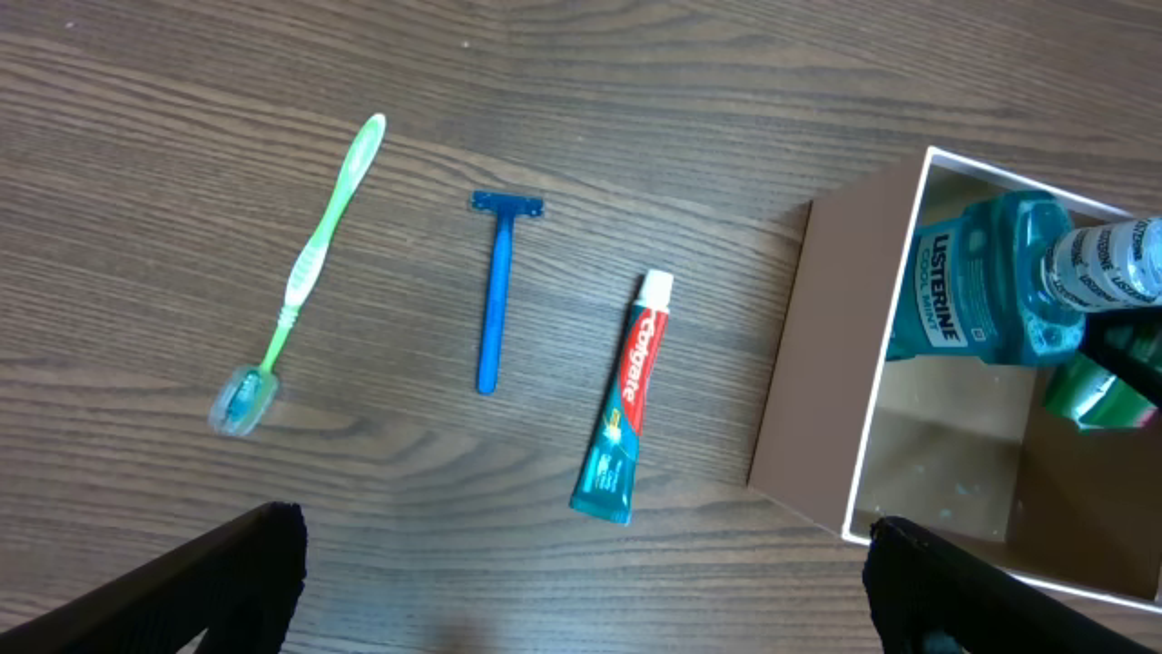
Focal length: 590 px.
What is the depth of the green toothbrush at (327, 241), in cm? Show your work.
Real size ≈ 18.1 cm
Endpoints: (225, 434), (384, 135)
Size in the image = √((384 - 225)² + (434 - 135)²) = 339 px
Distance = focal length · real size / size in the image = 590 · 18.1 / 339 = 31.5 cm
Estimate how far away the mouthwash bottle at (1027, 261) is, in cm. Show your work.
Real size ≈ 7.3 cm
Endpoints: (1022, 364), (1031, 191)
Size in the image = √((1031 - 1022)² + (364 - 191)²) = 173 px
Distance = focal length · real size / size in the image = 590 · 7.3 / 173 = 24.9 cm
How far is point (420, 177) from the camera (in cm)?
33.6
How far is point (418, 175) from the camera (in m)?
0.336
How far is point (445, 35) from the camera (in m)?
0.342
